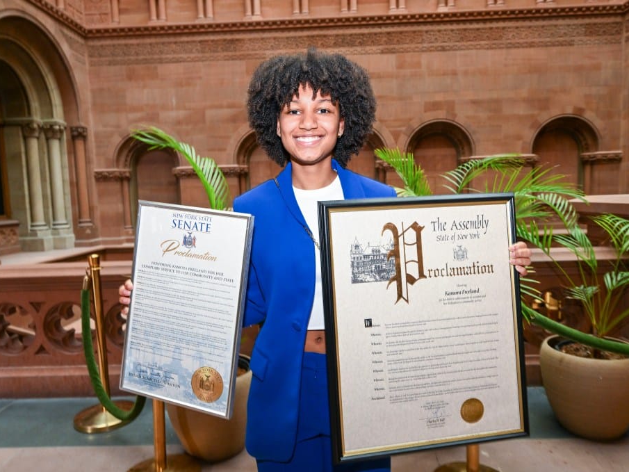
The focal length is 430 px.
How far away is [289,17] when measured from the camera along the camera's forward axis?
10.9 meters

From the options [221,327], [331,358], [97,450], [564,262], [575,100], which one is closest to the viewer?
[331,358]

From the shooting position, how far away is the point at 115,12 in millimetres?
11116

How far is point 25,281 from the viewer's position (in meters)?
3.53

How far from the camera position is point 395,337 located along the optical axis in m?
1.42

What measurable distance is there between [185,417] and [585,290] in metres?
2.70

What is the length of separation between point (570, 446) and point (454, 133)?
9.77 m

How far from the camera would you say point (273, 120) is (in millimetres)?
1779

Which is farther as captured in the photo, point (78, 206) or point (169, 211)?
point (78, 206)

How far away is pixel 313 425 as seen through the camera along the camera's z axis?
158 cm

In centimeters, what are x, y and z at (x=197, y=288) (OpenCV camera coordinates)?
(-48, 22, 177)

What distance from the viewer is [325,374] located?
5.15ft

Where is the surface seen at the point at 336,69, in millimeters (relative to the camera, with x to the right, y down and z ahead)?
(83, -622, 1618)

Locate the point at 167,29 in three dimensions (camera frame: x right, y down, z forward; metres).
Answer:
(-3.72, -5.21, 11.00)

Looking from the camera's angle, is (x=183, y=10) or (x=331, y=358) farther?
(x=183, y=10)

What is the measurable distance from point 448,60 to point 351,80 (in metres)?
10.5

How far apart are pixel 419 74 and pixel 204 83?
17.9 feet

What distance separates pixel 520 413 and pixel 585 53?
12293 millimetres

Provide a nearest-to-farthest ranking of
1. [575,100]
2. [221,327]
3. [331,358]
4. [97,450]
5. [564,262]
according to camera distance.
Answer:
[331,358]
[221,327]
[97,450]
[564,262]
[575,100]

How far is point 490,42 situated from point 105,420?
11.5m

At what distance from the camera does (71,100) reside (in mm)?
10813

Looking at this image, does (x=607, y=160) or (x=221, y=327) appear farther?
(x=607, y=160)

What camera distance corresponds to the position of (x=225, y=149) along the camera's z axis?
11314mm
